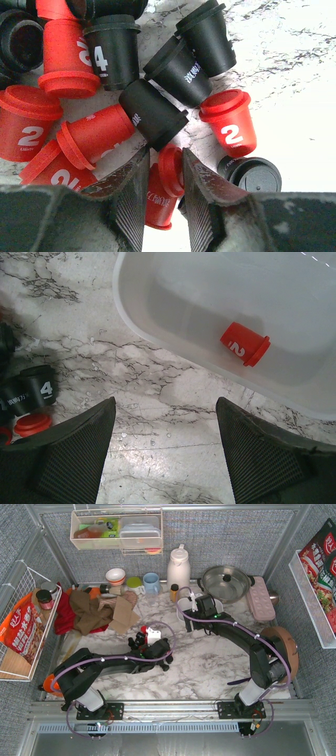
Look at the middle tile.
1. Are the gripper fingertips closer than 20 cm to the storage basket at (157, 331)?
yep
